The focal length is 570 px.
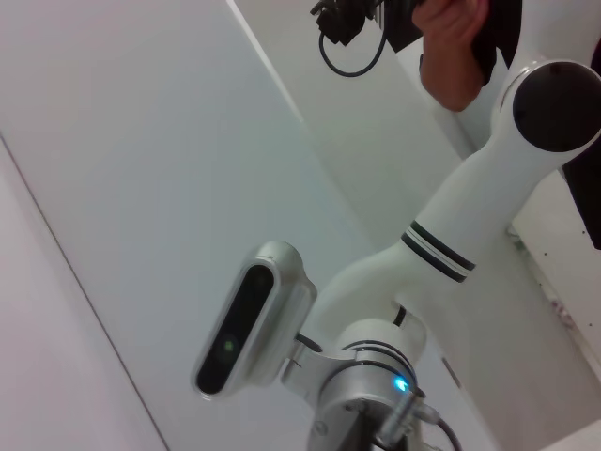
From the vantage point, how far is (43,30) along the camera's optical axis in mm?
803

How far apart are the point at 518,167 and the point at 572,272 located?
159.7cm

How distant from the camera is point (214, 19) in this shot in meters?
0.76

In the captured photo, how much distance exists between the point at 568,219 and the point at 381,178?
60.8 centimetres

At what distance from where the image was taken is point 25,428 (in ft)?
1.87

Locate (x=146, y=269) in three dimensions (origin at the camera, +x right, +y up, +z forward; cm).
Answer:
(-20.1, -5.6, 78.2)

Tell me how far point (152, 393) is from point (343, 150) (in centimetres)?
139.4

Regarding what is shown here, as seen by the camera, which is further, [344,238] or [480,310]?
[480,310]

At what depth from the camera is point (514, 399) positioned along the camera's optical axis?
1965 mm

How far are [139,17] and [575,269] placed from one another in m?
1.59

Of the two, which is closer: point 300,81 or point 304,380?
point 304,380

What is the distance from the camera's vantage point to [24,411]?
0.58 metres

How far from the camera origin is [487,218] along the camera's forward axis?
0.46 meters

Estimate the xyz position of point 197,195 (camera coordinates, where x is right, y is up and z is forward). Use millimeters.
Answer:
(-130, 43, 769)

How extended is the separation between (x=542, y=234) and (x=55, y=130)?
159.0 cm

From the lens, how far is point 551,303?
204.0 cm

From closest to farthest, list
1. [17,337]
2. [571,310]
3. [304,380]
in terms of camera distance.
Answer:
[304,380], [17,337], [571,310]

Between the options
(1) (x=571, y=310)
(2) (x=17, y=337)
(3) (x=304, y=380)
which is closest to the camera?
(3) (x=304, y=380)

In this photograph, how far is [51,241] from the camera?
78.9 cm

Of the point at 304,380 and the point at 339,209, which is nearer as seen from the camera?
the point at 304,380

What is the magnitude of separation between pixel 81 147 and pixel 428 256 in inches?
20.96

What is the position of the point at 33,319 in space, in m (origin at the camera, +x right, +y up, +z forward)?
(-0.302, -0.106, 0.669)

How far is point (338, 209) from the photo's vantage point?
743 mm
